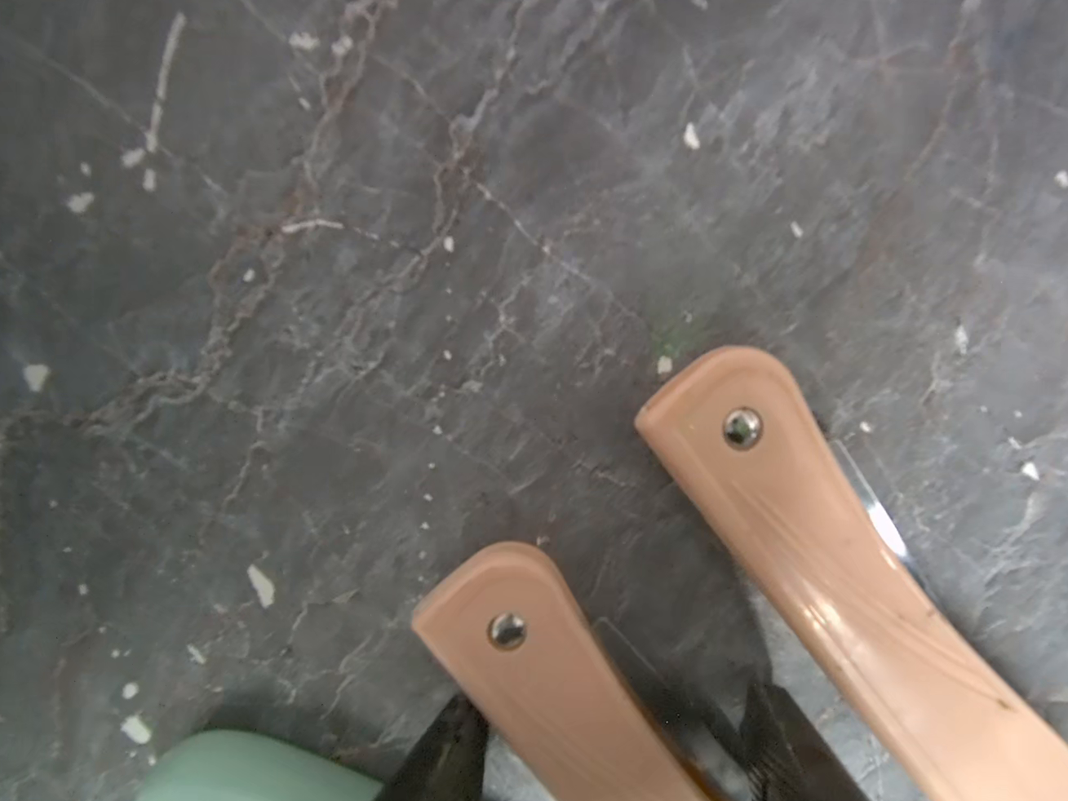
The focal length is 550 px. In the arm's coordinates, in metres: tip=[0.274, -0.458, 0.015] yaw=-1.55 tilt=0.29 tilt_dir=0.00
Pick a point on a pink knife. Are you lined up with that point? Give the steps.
Pink knife: at (561, 714)
Spot straight below the gripper: (614, 729)
Gap right in the picture ≈ -0.009 m
Gap up in the picture ≈ 0.012 m
Picture right, in the arm's axes = (cos(yaw), sin(yaw)) = (cos(-1.55), sin(-1.55)) = (0.021, -1.000)
Picture up, in the arm's axes = (-sin(yaw), cos(yaw)) = (1.000, 0.021)
Move = gap right × picture right + gap up × picture up = -0.009 × (0.021, -1.000) + 0.012 × (1.000, 0.021) = (0.012, 0.009) m
New position = tip + move = (0.274, -0.458) + (0.012, 0.009) = (0.286, -0.449) m
Length of the move = √(0.012² + 0.009²) = 0.015 m
Lined up (within 0.02 m)? 0.015 < 0.02, so yes
